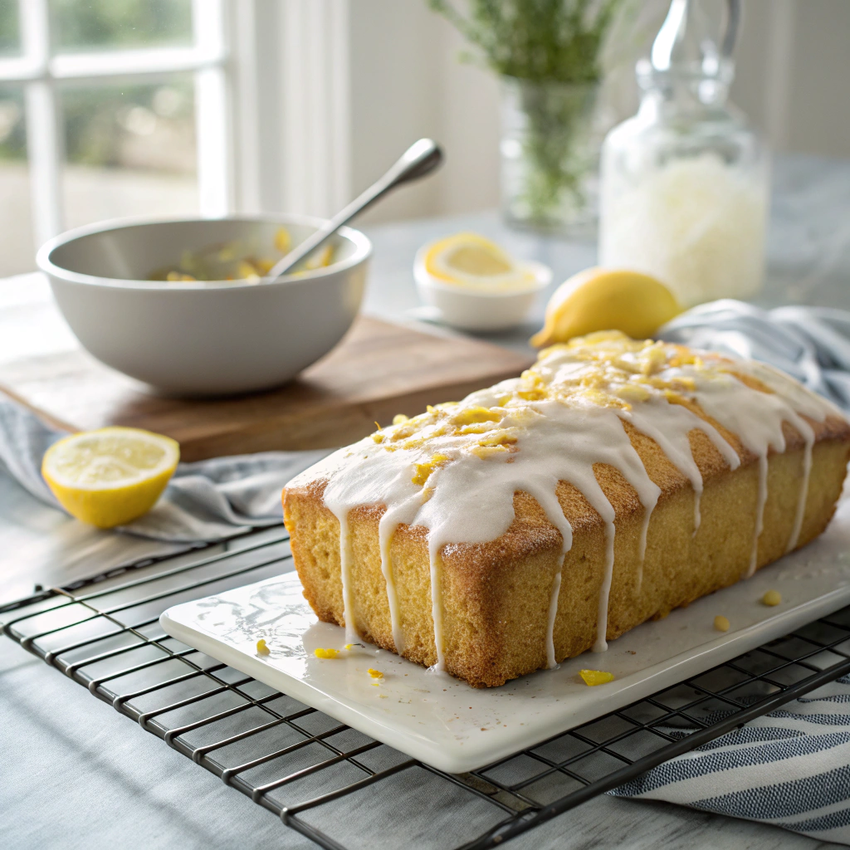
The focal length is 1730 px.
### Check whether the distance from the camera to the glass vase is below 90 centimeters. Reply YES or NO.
NO

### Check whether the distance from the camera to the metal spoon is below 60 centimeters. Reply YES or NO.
NO

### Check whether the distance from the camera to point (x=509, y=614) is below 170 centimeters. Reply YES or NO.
YES

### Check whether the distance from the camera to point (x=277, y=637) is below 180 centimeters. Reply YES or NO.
YES

